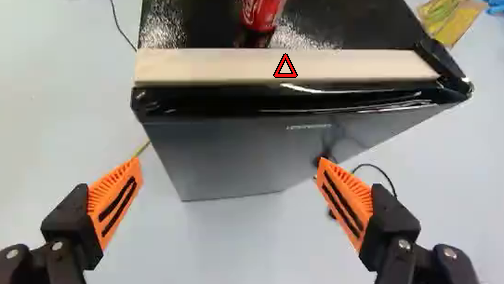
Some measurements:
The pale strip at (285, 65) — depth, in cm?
about 31.5 centimeters
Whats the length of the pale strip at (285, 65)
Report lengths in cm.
about 43.3 centimeters
